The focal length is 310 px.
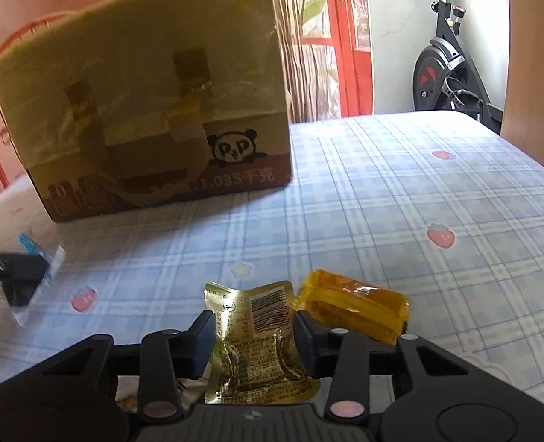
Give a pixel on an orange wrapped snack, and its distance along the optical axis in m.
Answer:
[354, 310], 0.165 m

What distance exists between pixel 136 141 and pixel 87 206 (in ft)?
0.354

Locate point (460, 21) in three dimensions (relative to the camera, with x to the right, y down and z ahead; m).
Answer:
(0.752, -0.791, 0.913)

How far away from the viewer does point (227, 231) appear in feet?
0.915

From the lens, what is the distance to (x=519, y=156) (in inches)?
13.27

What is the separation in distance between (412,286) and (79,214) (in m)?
0.349

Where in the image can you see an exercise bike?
(448, 62)

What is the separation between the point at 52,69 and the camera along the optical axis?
0.225 m

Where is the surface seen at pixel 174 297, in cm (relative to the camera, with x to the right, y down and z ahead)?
(-7.1, 5.6, 22.1)

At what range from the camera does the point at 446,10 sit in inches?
37.25

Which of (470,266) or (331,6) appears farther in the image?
(331,6)

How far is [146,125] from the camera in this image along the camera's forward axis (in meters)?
0.270

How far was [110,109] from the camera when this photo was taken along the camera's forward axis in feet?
0.847

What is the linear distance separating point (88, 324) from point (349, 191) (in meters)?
0.262

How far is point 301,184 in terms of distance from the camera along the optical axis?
327mm

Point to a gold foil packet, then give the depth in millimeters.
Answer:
(256, 340), 143 millimeters

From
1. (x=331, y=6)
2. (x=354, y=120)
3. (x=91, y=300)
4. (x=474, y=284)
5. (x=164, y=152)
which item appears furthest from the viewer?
(x=331, y=6)

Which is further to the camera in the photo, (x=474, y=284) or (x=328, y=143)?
(x=328, y=143)

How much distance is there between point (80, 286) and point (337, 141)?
34.6cm

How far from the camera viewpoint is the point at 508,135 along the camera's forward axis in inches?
17.06
